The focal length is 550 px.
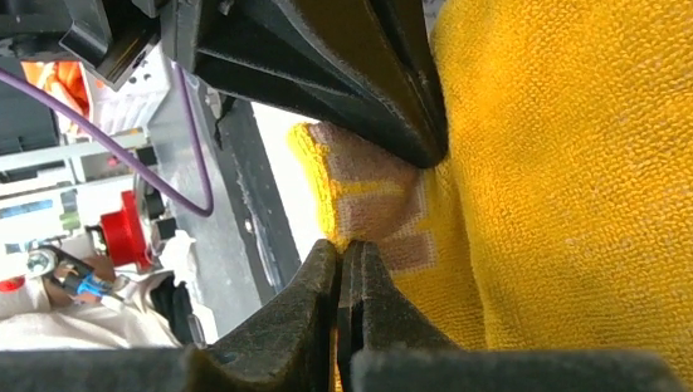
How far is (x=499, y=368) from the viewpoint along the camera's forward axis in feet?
0.108

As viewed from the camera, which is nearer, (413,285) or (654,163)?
(654,163)

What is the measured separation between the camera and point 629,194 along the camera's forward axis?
111 millimetres

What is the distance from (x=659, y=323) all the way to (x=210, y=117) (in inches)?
16.24

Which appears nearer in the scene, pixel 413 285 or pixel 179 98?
pixel 413 285

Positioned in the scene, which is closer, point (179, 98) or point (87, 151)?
point (179, 98)

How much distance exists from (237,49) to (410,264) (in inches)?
2.95

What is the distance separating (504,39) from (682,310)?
7.1cm

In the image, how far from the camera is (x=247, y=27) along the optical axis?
141mm

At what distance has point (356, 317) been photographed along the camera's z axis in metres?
0.092

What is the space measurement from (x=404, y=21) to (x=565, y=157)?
0.166 ft

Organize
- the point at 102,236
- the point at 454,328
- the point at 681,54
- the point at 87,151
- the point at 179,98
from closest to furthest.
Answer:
the point at 681,54 < the point at 454,328 < the point at 179,98 < the point at 102,236 < the point at 87,151

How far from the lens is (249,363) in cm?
7.0

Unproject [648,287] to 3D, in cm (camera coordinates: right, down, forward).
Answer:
(6.4, 1.9, 11.2)

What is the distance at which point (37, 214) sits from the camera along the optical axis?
2.336m

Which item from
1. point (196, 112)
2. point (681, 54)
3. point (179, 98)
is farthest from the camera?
point (179, 98)

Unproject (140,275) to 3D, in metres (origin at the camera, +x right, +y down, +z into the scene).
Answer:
(-0.393, 0.152, 1.063)

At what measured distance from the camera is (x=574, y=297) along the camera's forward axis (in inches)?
5.07

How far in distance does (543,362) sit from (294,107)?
14.1 cm

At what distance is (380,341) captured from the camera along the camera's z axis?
0.080 meters

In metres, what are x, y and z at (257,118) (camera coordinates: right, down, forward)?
(-0.058, -0.051, 0.361)

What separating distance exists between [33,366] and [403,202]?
0.131 meters

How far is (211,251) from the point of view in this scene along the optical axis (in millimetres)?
616
